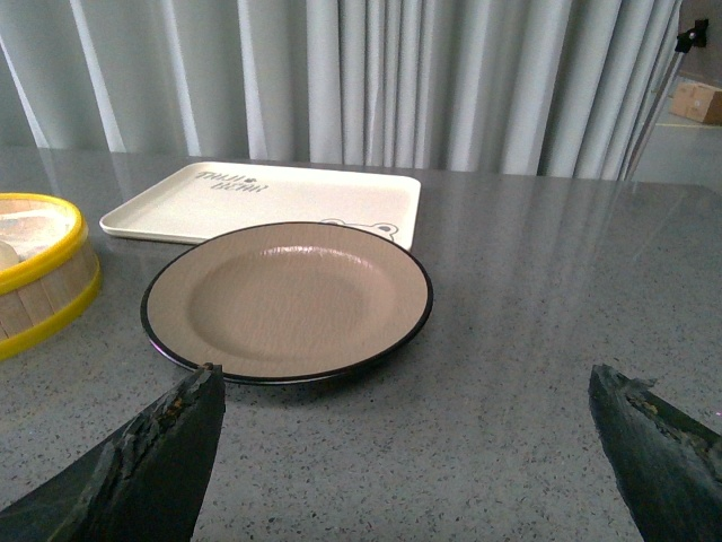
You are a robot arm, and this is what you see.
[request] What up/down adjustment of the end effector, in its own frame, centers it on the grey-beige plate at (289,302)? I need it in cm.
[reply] 14.0 down
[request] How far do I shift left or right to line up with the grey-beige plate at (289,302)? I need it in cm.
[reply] 7.0 left
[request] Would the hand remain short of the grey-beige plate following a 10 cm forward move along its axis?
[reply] Yep
